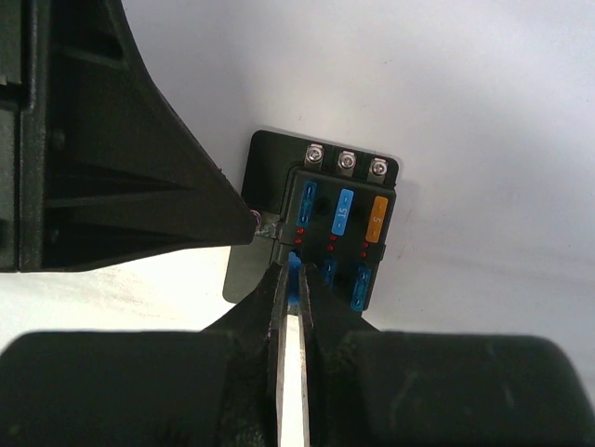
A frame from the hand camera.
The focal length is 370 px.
What's the depth of pixel (294, 42) in this frame in centimeters? Answer in JSON. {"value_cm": 16.7}
Pixel (522, 212) — depth in centimeters? Answer in JSON. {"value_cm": 18.1}
Range to pixel (297, 224) in centimeters? Answer in JSON. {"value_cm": 16.5}
I need to know if pixel (575, 290) is closer than 30 centimetres to the camera. Answer in JSON. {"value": true}
